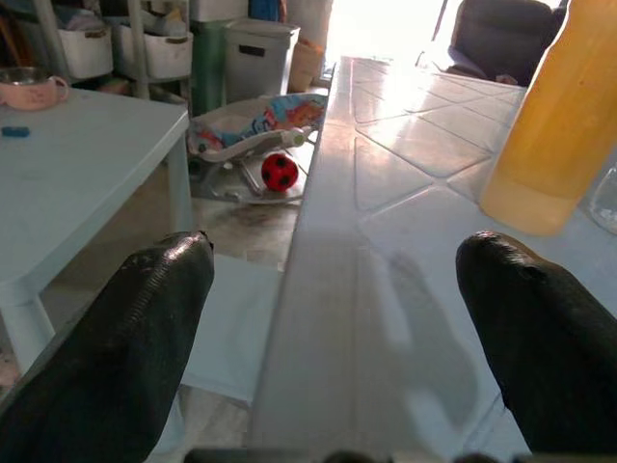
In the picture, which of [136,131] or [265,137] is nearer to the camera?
[136,131]

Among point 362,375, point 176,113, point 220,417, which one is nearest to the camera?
point 362,375

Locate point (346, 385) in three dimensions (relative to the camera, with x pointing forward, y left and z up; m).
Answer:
(0.137, -0.013, -0.055)

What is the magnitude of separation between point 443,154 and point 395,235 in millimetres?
154

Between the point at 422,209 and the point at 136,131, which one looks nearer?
the point at 422,209

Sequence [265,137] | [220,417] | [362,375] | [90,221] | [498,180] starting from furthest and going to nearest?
[265,137], [220,417], [90,221], [498,180], [362,375]

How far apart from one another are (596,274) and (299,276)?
177 mm

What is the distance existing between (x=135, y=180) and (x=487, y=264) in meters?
0.795

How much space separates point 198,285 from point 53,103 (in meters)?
1.077

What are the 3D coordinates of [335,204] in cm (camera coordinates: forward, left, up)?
(24.0, -1.5, 1.6)

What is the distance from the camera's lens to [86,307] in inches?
2.59

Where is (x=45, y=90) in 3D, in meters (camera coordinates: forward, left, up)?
(0.907, 0.622, 0.327)

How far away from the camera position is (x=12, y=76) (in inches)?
35.47

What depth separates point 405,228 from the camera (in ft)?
0.755

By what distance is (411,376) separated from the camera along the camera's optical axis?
5.69 inches

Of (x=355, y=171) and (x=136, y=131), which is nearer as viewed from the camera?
(x=355, y=171)

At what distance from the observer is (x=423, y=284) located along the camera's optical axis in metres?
0.190

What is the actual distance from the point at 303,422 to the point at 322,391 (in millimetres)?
13

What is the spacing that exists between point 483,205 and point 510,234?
2.8 centimetres

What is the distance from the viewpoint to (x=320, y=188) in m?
0.253

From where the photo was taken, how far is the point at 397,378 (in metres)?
0.143

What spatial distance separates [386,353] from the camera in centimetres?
15.1

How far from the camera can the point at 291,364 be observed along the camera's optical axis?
0.141 m
